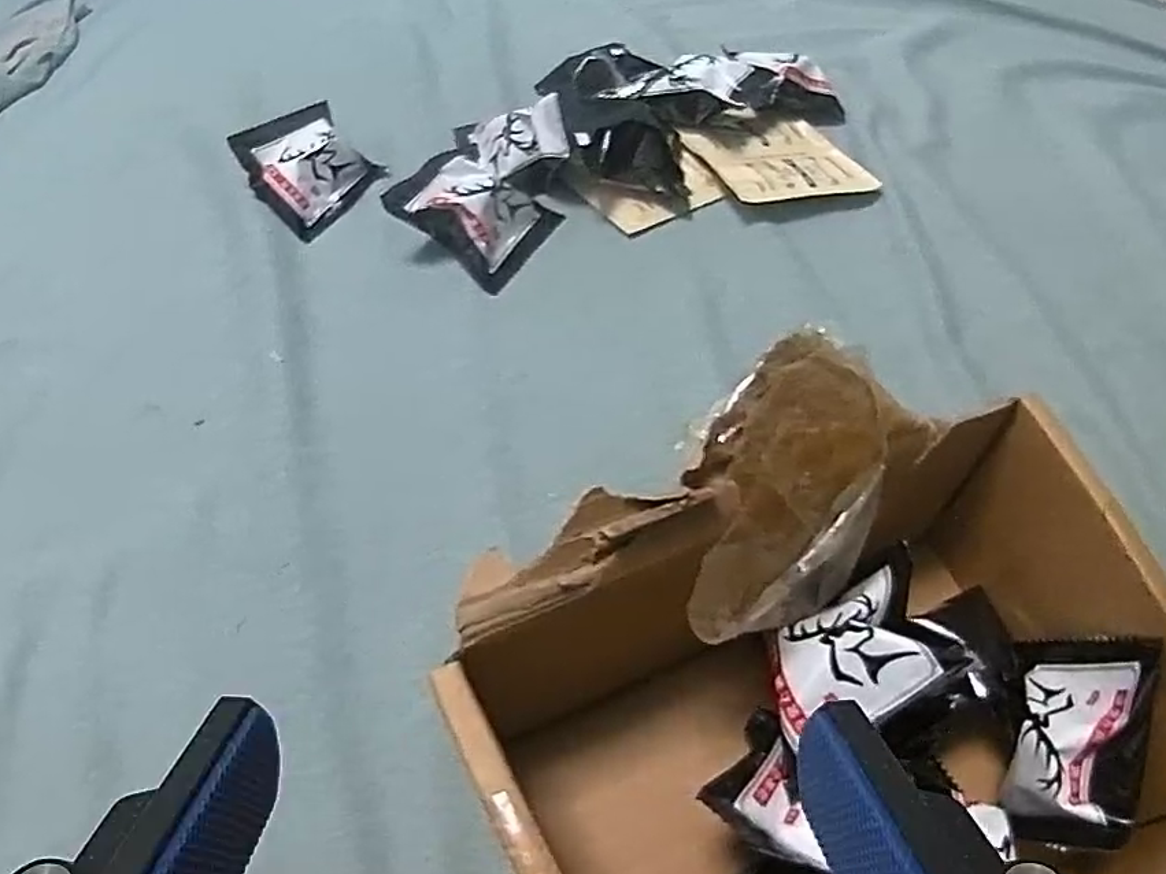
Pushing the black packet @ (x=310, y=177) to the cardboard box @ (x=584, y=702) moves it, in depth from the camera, closer
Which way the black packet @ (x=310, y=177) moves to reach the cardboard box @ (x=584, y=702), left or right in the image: right.
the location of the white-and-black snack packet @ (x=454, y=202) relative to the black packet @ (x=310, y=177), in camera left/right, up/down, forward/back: 2.9 inches right, 1.1 inches down and 1.5 inches back
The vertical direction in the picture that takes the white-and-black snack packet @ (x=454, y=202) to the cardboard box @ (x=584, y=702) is down.
